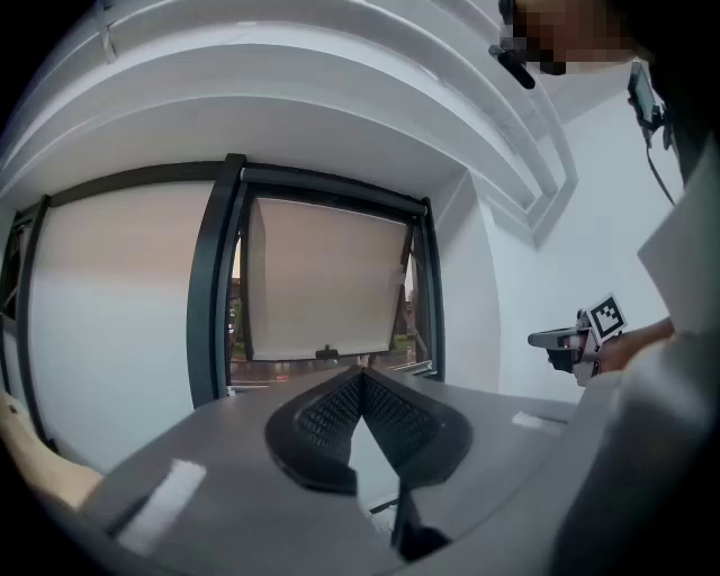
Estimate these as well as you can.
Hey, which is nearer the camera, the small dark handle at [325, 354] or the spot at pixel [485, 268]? The spot at pixel [485, 268]
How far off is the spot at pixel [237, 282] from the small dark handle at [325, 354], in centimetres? 56.9 centimeters
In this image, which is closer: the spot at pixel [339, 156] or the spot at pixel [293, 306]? The spot at pixel [339, 156]
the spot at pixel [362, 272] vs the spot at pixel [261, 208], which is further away The spot at pixel [362, 272]
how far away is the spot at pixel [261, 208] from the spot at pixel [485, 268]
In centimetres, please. 93.8 centimeters
